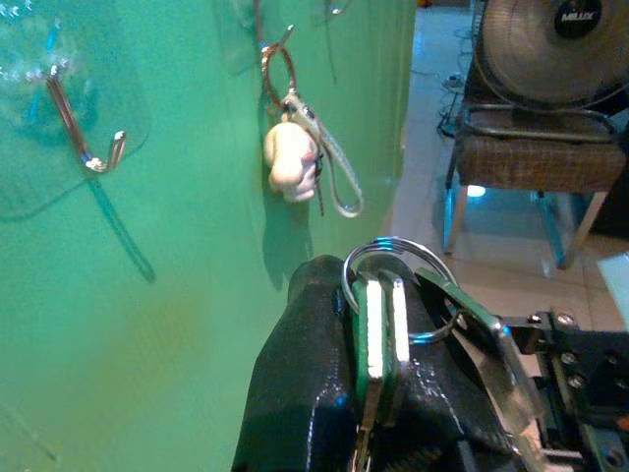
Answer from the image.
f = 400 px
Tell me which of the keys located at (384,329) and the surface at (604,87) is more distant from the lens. the surface at (604,87)
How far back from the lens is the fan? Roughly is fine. around 83 cm
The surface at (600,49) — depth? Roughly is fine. around 82 cm
